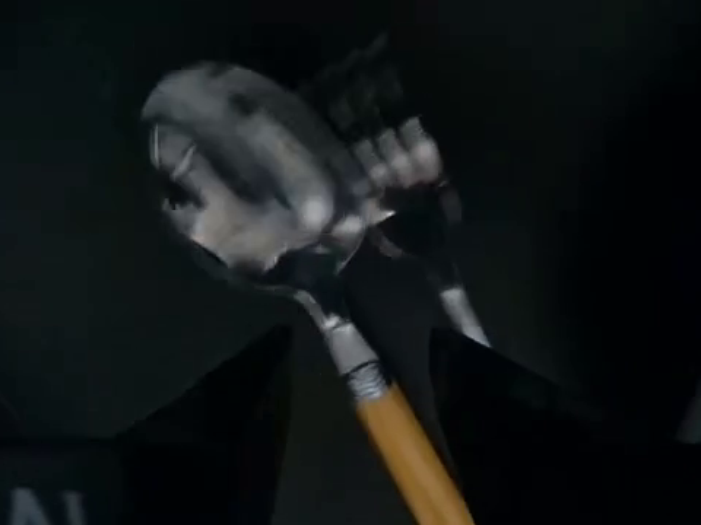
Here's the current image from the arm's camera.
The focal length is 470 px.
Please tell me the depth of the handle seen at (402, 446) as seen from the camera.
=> 14.1 cm
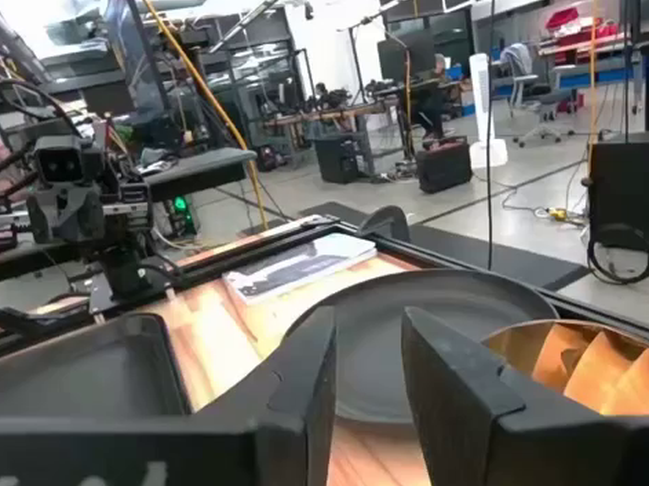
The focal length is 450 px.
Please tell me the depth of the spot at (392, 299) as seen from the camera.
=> 53.8 cm
